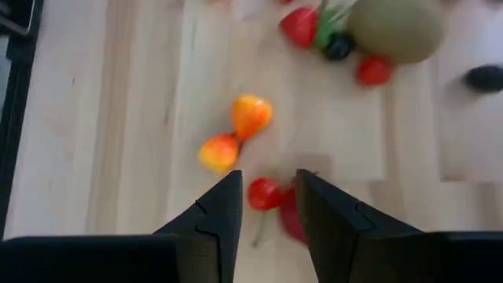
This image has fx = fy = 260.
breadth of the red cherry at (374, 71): 2.7 cm
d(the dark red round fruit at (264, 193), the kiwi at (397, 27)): 15.6 cm
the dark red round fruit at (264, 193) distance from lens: 19.0 cm
